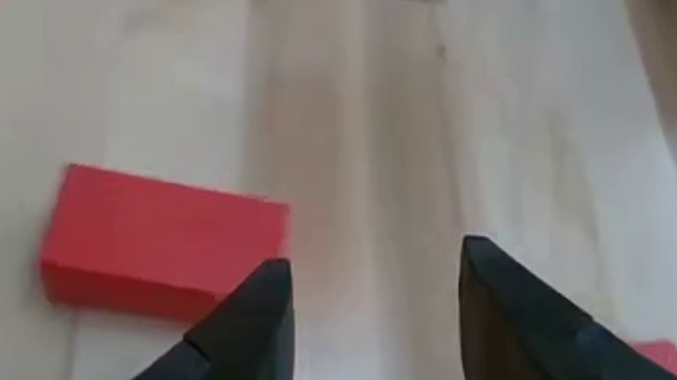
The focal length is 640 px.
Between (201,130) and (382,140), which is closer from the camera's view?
(201,130)

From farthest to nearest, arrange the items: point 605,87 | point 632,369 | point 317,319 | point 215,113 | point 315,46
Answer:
point 605,87 > point 315,46 > point 215,113 > point 317,319 > point 632,369

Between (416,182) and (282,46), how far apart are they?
70 mm

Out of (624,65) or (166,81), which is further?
(624,65)

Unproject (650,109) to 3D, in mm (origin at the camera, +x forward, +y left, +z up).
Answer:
(277, -129, 34)

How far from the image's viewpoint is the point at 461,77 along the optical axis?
0.832ft

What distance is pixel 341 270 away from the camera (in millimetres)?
203

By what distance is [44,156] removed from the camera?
0.19 metres

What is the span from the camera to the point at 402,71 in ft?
0.81

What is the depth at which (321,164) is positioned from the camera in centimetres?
21.7

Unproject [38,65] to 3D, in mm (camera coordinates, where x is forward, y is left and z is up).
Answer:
(201, 98, 41)

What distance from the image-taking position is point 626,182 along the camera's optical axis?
0.26m

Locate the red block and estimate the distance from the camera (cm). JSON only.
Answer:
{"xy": [162, 247], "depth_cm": 15.7}

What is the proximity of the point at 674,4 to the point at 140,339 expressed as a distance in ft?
0.94

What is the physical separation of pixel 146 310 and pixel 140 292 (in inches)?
0.56

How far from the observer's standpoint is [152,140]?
202mm

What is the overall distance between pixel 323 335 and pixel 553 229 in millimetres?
96

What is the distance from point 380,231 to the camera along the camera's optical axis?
0.699 feet
